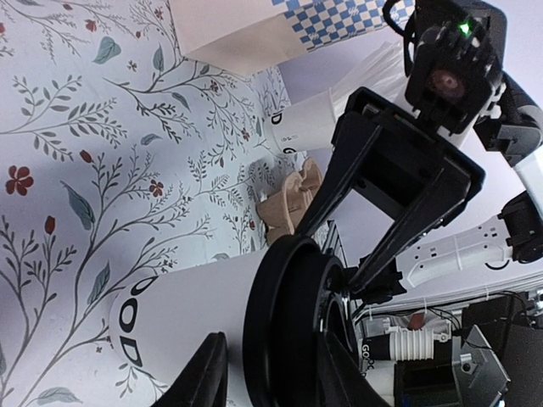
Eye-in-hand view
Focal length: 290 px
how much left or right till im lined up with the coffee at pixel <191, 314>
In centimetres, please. left by 3.1 centimetres
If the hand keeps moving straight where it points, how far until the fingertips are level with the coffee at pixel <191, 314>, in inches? 0.5 inches
